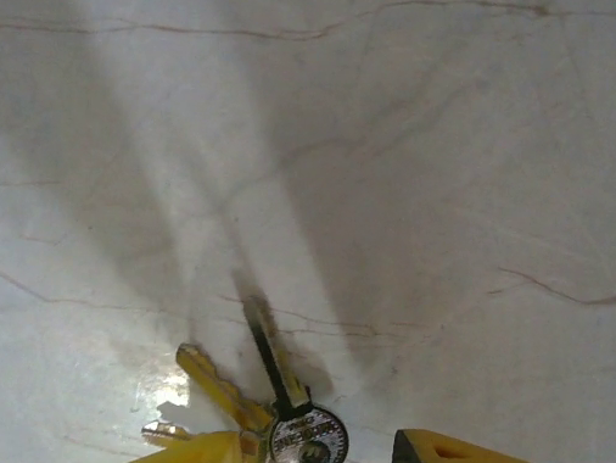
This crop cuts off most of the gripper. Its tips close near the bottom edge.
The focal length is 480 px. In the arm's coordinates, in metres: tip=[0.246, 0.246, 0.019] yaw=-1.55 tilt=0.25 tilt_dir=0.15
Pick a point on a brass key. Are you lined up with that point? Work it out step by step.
Brass key: pixel (217, 395)
Going straight down, the gripper lands at: (319, 445)
Offset right in the picture ≈ -0.021 m
Offset up in the picture ≈ 0.009 m
Picture right, in the arm's axes = (cos(yaw), sin(yaw)) = (cos(-1.55), sin(-1.55)) = (0.021, -1.000)
Picture up, in the arm's axes = (-sin(yaw), cos(yaw)) = (1.000, 0.021)
Move = offset right × picture right + offset up × picture up = -0.021 × (0.021, -1.000) + 0.009 × (1.000, 0.021) = (0.009, 0.021) m
New position = tip + move = (0.246, 0.246) + (0.009, 0.021) = (0.255, 0.267) m
Distance to move = √(0.009² + 0.021²) = 0.023 m
Lined up (within 0.02 m)? 0.023 ≥ 0.02, so no
